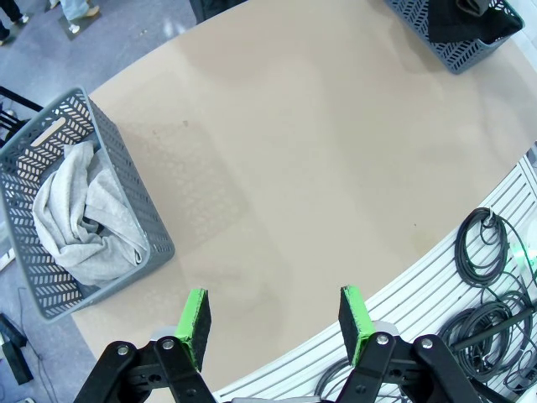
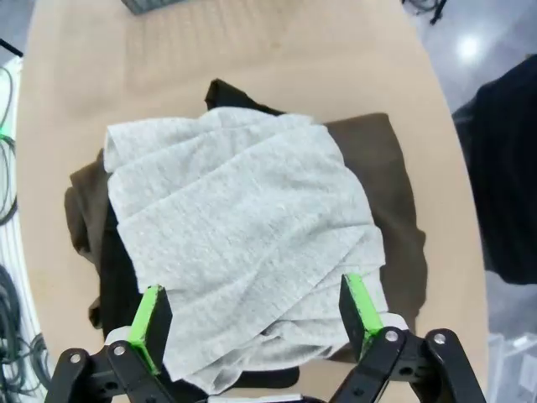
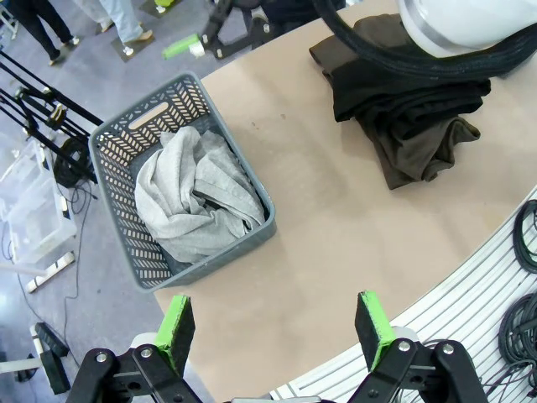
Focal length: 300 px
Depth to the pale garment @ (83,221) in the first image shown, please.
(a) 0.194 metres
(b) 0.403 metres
b
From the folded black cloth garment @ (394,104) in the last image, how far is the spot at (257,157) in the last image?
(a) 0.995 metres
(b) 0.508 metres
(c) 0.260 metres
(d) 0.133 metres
c
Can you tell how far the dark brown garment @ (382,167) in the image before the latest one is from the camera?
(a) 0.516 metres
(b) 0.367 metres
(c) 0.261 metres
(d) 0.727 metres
c
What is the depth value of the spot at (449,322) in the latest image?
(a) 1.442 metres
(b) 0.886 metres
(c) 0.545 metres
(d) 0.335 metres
c
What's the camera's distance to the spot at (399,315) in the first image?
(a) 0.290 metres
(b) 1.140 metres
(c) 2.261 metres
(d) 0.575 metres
d
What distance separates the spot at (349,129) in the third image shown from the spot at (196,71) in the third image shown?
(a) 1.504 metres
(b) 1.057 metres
a
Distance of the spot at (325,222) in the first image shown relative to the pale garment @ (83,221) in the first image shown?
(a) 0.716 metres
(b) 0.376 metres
b
